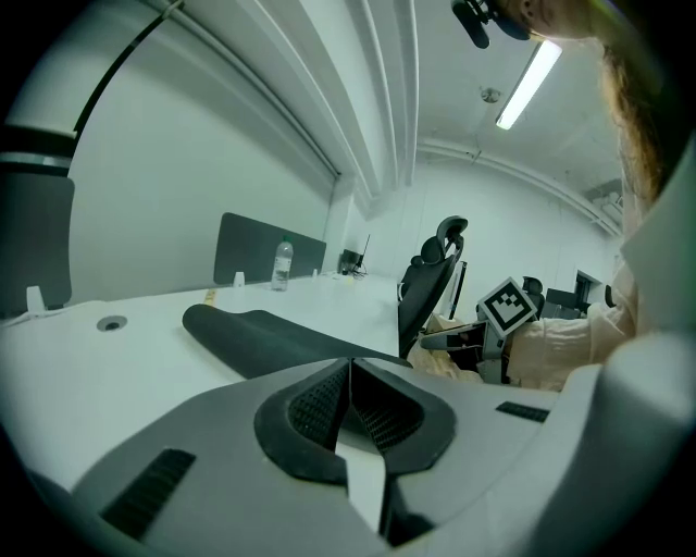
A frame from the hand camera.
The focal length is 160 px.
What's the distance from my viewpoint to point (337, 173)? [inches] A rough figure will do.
around 62 in
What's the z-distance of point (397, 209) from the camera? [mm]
around 2375 mm
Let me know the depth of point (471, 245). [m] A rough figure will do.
around 2.11 m
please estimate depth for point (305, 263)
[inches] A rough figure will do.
around 38 in
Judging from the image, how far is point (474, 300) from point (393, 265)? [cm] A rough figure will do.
around 137 cm
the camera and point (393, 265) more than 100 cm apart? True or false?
true
